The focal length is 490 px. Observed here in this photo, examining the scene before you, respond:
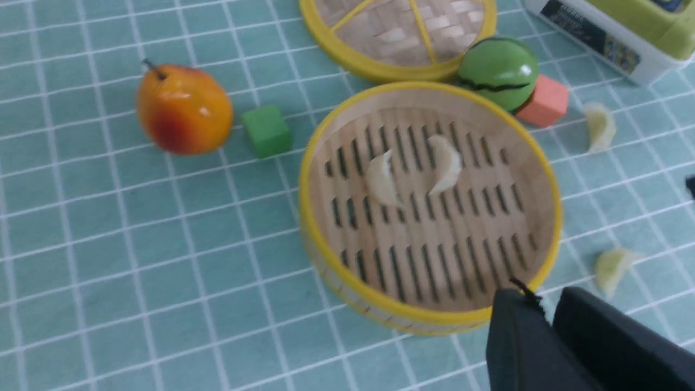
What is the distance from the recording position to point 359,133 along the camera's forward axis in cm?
46.7

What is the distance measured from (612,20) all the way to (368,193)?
1.064 ft

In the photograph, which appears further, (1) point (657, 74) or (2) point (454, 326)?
(1) point (657, 74)

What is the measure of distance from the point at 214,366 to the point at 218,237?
11.0cm

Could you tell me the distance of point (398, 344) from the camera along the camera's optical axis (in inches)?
16.47

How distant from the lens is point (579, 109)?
21.67 inches

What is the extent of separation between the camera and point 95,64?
0.49 m

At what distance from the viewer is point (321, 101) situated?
0.51 meters

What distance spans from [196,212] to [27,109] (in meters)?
0.19

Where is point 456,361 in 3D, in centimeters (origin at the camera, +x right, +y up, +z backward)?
(9.0, -13.6, -41.8)

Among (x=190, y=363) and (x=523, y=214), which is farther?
(x=523, y=214)

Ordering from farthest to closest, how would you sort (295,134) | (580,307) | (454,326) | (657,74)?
(657,74), (295,134), (454,326), (580,307)

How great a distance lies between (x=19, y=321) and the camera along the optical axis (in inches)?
15.43

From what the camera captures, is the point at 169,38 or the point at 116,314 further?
the point at 169,38

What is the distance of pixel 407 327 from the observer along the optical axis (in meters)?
0.40

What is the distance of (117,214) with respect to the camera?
436 millimetres

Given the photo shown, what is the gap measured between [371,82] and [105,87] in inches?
10.49

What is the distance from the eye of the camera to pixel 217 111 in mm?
429

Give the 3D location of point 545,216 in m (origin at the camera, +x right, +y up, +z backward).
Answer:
(0.169, -0.013, -0.425)

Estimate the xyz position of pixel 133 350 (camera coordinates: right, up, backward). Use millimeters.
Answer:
(-172, -119, -393)

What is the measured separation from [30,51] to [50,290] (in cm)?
25.1

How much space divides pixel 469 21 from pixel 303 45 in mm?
187

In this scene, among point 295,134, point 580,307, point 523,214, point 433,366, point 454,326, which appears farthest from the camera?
point 295,134
